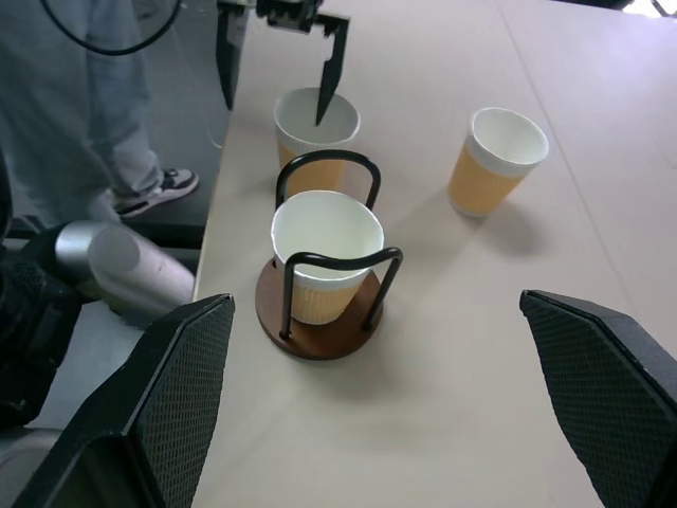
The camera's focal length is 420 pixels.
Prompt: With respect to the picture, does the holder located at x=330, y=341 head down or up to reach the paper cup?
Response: up

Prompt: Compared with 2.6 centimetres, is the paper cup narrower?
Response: Nope.

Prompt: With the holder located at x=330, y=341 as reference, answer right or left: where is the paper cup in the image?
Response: right

